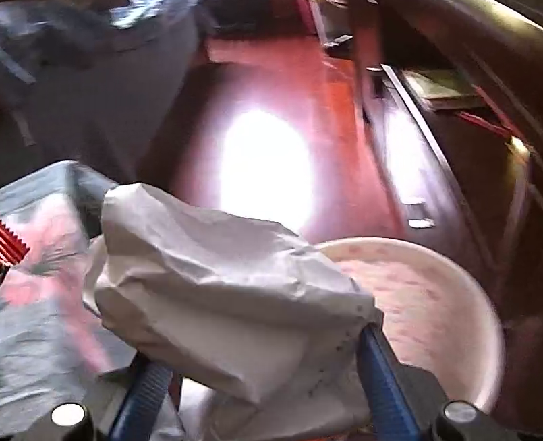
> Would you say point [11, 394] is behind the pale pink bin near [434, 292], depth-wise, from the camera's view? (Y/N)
N.
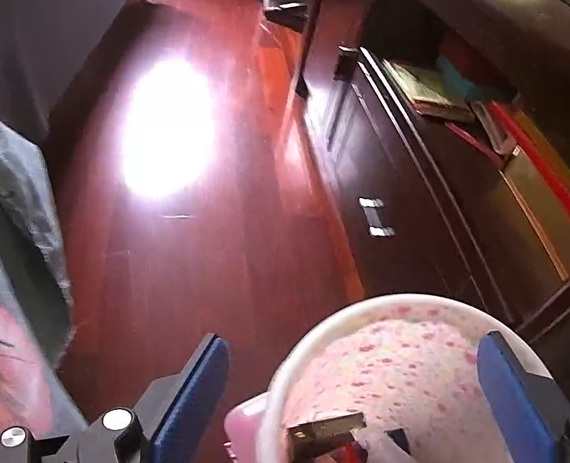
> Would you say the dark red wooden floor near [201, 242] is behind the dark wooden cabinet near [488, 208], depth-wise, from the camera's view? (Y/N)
Y.
